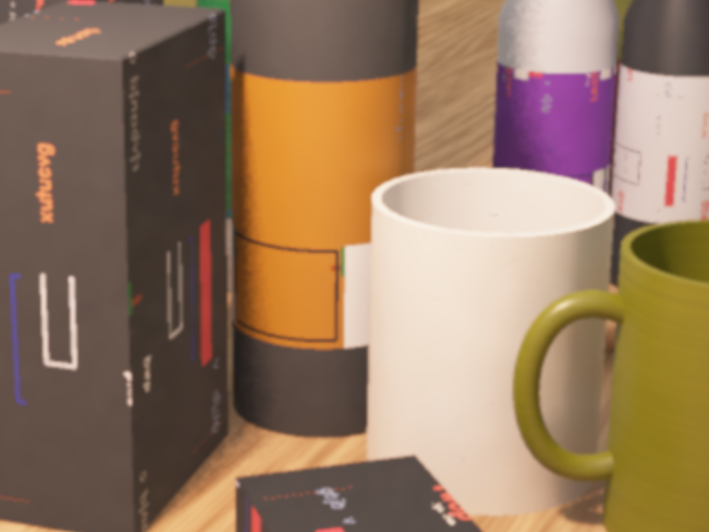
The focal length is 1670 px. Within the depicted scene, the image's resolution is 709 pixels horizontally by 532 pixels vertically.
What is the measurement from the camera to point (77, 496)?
60.0 centimetres

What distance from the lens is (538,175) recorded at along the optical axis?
67.2 centimetres

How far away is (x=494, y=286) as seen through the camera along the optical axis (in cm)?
60.1

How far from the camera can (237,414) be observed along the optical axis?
71.2 centimetres

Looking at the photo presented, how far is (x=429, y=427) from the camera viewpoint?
0.625 meters

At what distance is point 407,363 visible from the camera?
62.4 centimetres

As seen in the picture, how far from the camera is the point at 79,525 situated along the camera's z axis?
60.4 cm

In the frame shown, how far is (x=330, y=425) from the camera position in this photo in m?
0.689

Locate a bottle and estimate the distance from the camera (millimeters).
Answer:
[558,26], 826 millimeters
